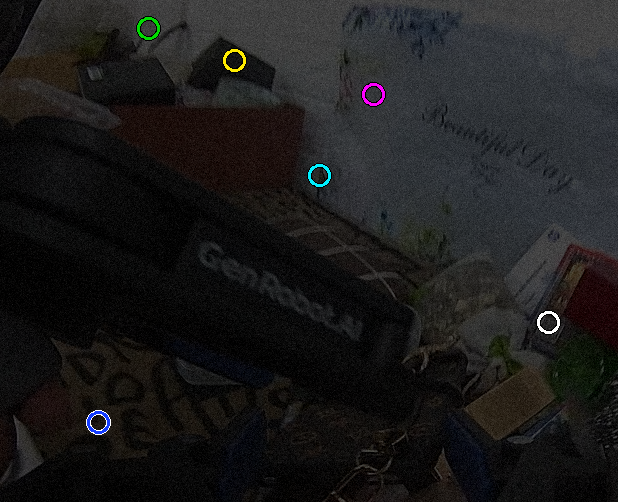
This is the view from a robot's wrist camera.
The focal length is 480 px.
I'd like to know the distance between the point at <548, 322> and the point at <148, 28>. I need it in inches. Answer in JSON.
{"value_in": 43.9}
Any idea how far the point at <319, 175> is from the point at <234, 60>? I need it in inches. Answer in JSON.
{"value_in": 7.5}
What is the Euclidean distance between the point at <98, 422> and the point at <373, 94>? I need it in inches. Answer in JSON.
{"value_in": 17.0}
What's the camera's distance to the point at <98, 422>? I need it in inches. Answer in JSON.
{"value_in": 8.8}
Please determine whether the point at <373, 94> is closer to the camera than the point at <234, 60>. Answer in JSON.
{"value": true}
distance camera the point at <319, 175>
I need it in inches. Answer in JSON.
{"value_in": 24.7}
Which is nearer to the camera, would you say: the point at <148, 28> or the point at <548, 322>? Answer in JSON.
{"value": "point at <548, 322>"}
